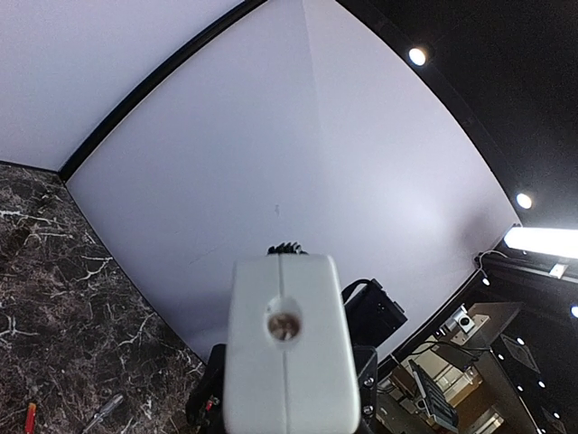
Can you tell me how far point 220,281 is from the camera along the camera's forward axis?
2.534 ft

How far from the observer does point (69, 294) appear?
47.1 cm

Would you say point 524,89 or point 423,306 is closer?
point 423,306

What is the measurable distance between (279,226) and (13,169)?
0.674m

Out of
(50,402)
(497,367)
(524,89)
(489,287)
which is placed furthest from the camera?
(497,367)

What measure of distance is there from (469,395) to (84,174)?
715.8cm

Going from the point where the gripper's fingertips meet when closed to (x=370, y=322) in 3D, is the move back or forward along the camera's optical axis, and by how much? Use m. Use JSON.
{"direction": "forward", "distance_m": 0.186}

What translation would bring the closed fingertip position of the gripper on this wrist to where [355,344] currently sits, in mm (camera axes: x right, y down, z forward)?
(70, 69, 189)

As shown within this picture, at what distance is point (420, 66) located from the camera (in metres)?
2.145

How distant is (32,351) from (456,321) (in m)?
0.951

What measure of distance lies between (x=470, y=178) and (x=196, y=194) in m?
0.748

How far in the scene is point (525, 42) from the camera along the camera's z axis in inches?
51.43

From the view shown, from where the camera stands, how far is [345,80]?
2.498 ft

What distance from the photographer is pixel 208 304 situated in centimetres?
77.2

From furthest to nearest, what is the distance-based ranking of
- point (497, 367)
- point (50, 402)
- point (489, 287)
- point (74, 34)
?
point (497, 367)
point (489, 287)
point (74, 34)
point (50, 402)

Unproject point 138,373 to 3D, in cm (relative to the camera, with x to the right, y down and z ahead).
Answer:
(-26.2, 28.6, 47.9)

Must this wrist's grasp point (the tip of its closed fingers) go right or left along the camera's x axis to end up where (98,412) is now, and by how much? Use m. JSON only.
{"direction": "left", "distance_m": 0.269}

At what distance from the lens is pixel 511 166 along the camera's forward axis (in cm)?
210.0

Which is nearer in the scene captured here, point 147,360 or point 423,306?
point 147,360

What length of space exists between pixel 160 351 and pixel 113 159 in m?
0.535

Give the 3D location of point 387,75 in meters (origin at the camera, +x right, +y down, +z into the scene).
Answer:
(0.292, -0.390, 0.755)

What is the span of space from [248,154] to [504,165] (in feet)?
7.899

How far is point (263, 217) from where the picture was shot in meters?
0.770

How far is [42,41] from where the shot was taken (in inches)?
15.38

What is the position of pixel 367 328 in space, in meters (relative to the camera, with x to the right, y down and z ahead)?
(0.083, 0.107, 0.279)

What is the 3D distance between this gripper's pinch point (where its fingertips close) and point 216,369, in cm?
13.8

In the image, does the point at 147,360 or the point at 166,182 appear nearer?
the point at 147,360
